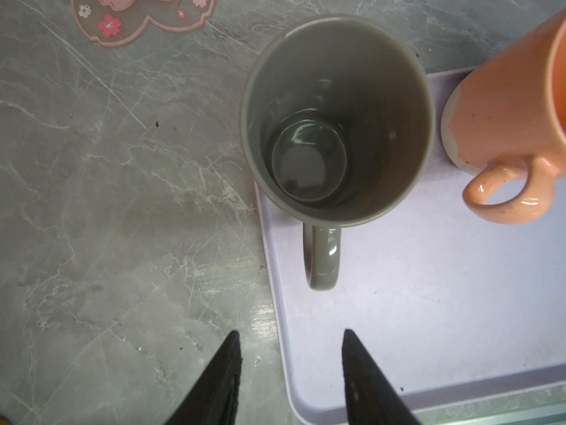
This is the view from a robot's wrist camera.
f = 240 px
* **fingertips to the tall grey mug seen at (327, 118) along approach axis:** 14.8 centimetres.
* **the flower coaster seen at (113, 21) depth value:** 20.2 centimetres.
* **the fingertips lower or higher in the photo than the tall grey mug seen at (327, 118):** Lower.
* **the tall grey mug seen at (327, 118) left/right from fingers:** 3.2 centimetres to the right.
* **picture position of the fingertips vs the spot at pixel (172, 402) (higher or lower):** Higher.
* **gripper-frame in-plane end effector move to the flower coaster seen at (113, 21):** 14.9 centimetres to the left, then 13.0 centimetres up.
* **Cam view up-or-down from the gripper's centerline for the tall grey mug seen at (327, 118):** Up.
